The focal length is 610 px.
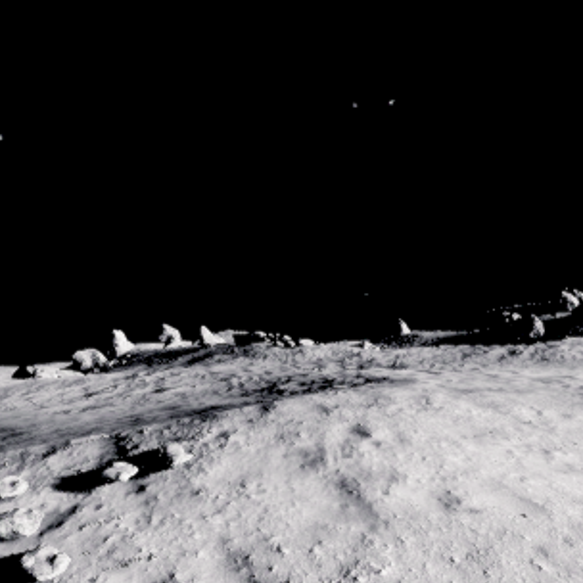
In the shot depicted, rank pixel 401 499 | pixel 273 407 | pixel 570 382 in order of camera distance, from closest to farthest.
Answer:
pixel 401 499
pixel 273 407
pixel 570 382

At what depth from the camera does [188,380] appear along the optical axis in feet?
88.5

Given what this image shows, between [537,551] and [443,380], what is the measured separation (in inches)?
502

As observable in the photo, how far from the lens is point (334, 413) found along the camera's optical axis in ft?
38.4

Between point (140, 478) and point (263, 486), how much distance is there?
1776 mm

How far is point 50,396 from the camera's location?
79.5 ft

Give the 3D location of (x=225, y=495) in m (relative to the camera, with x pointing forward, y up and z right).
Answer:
(8.15, -2.81, -0.93)

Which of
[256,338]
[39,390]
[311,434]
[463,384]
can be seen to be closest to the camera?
[311,434]

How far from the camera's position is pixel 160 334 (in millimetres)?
69588

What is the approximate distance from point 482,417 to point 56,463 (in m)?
8.45

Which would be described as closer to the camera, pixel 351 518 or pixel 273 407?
pixel 351 518

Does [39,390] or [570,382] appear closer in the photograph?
[570,382]

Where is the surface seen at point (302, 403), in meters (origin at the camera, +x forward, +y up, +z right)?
(12.20, -2.27, 0.11)

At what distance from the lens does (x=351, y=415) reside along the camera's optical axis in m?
11.7

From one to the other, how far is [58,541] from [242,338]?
4229 centimetres

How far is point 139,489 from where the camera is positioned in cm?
819

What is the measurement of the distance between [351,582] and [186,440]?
4352 mm

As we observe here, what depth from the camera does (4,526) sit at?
6.57 metres

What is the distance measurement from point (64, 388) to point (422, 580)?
74.9 ft

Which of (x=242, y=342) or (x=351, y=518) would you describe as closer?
(x=351, y=518)

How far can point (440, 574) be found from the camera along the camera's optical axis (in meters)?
6.73

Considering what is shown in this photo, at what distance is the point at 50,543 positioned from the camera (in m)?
6.73

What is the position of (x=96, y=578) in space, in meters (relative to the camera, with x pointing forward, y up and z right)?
(6.14, -3.12, -2.09)
